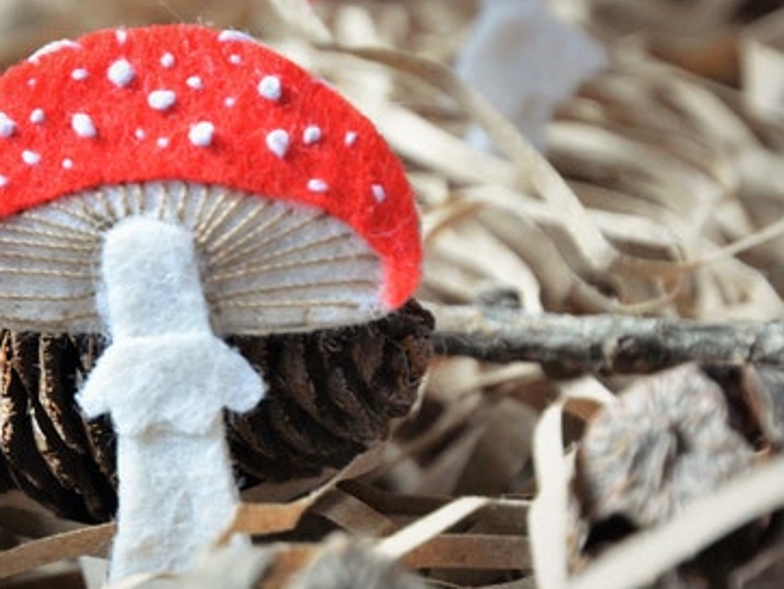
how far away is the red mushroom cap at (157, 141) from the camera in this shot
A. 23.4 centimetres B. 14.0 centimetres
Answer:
A
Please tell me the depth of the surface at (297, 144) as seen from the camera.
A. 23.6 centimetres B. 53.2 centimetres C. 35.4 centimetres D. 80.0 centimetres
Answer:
A
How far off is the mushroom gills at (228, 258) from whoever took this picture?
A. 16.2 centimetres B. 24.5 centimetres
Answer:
B
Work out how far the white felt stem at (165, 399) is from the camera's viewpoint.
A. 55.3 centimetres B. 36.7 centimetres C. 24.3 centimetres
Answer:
C
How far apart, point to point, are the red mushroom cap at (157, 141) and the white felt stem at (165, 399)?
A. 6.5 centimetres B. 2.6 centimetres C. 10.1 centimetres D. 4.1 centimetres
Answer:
B
